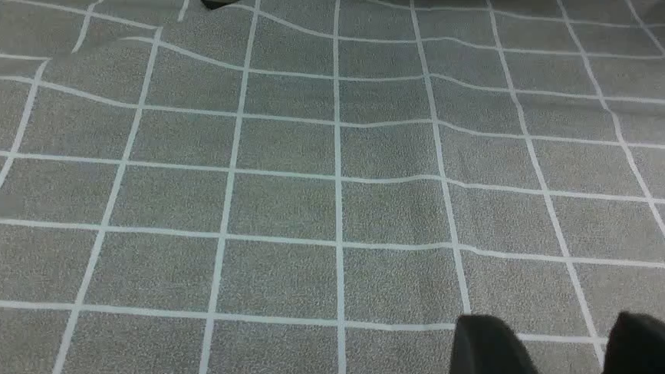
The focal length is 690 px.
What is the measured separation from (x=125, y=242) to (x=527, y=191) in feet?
0.580

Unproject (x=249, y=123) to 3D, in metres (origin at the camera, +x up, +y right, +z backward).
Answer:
(0.030, -0.040, -0.329)

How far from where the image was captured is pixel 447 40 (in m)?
0.399

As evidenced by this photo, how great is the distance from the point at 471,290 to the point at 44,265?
16.4 cm

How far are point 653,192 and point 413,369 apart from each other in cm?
15.7

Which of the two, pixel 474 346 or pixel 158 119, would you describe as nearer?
pixel 474 346

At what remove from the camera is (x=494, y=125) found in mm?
348

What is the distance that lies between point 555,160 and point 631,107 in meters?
0.071

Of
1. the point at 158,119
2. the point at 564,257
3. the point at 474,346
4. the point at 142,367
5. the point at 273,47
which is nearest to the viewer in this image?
the point at 474,346

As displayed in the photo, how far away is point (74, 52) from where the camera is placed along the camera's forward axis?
1.127ft

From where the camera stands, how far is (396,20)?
1.340 ft

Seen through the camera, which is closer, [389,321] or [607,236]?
[389,321]

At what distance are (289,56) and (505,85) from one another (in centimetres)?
11.6

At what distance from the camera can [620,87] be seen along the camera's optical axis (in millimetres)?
386

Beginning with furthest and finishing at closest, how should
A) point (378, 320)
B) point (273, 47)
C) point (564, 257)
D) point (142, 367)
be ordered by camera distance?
point (273, 47) → point (564, 257) → point (378, 320) → point (142, 367)

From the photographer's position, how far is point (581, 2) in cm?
44.9

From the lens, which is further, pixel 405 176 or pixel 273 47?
pixel 273 47

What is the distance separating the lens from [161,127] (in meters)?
0.319

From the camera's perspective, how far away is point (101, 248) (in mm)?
267

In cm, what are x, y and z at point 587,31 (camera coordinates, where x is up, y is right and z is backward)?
(9.2, 15.1, -42.5)

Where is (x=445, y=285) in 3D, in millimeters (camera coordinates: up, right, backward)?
(-38, 44, -272)

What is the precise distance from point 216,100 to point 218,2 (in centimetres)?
8.7

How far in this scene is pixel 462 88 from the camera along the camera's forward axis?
367mm
